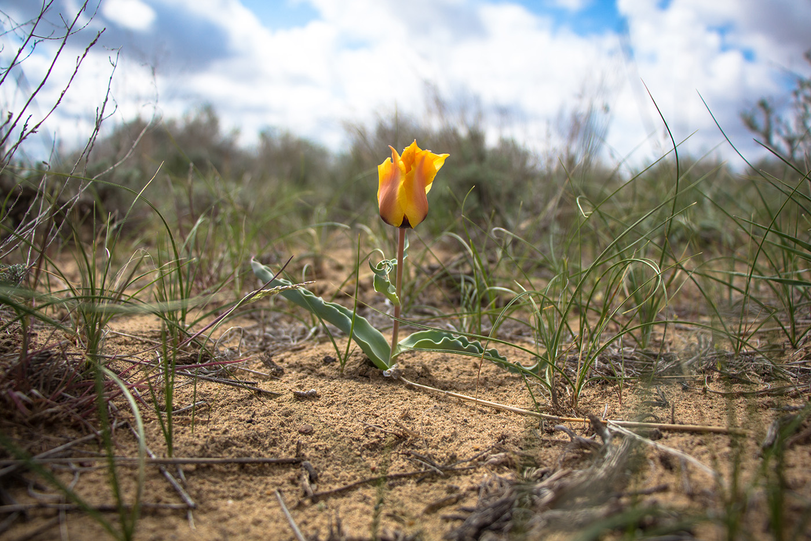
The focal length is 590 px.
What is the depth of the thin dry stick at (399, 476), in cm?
29.7
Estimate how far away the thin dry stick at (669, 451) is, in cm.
27.7
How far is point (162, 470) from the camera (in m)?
0.276
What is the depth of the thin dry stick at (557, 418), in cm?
31.2
